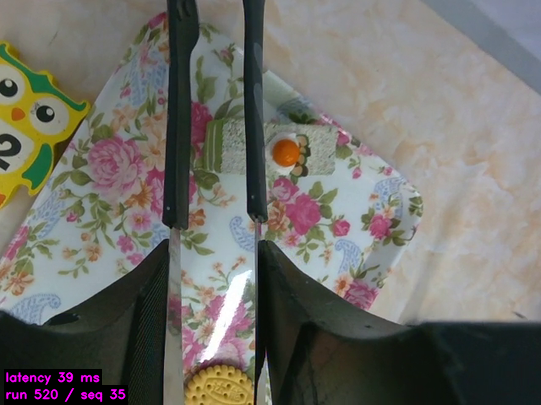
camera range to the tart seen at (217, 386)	22.8 cm
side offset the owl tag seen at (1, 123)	10.0 cm to the left
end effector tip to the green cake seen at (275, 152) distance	5.9 cm
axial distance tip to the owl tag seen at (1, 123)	5.5 cm
